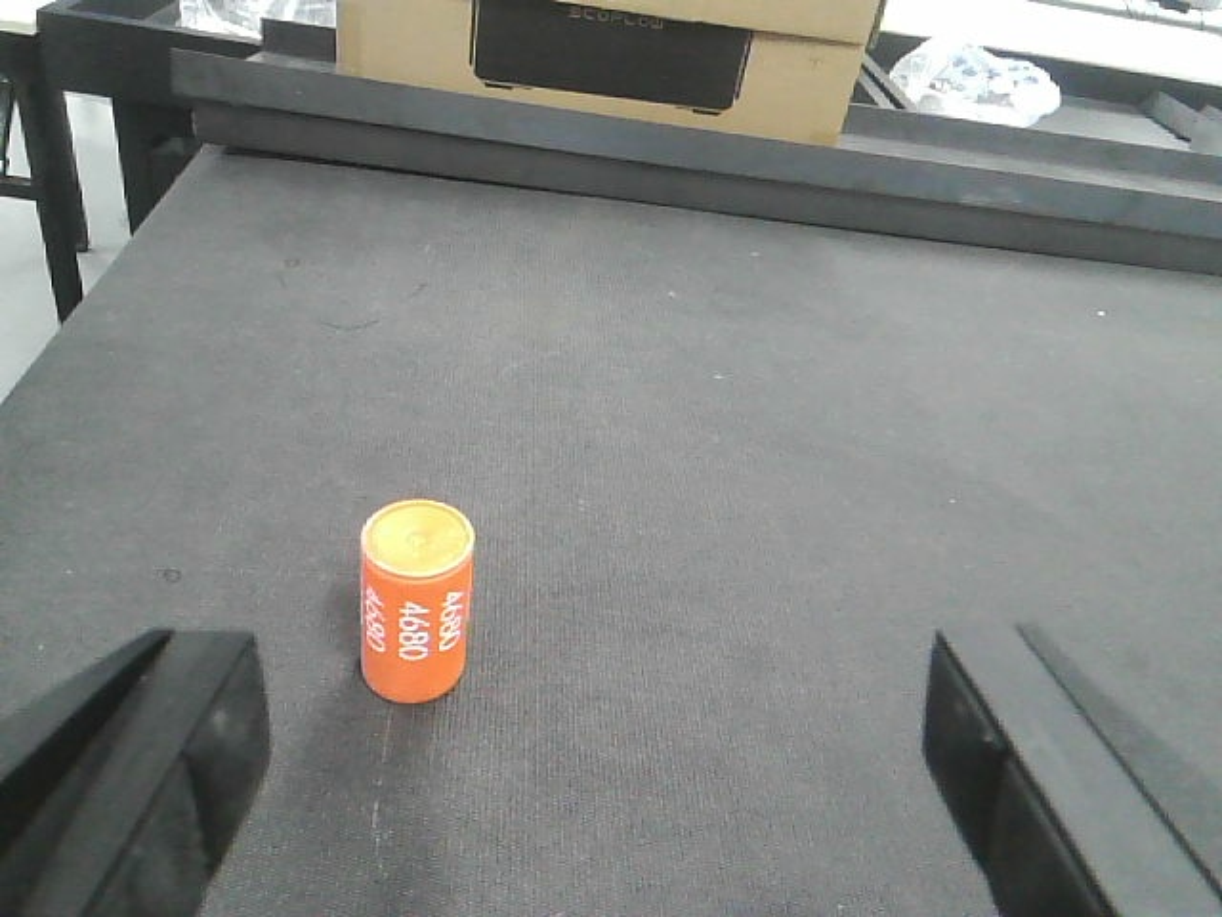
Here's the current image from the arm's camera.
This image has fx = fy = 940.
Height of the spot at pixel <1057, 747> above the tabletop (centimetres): 28.3
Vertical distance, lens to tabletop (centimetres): 35.2
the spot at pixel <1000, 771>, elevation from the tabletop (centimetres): 27.9
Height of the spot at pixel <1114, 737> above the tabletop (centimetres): 28.3
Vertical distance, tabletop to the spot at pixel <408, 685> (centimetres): 1.5
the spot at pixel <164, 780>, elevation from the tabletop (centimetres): 27.3
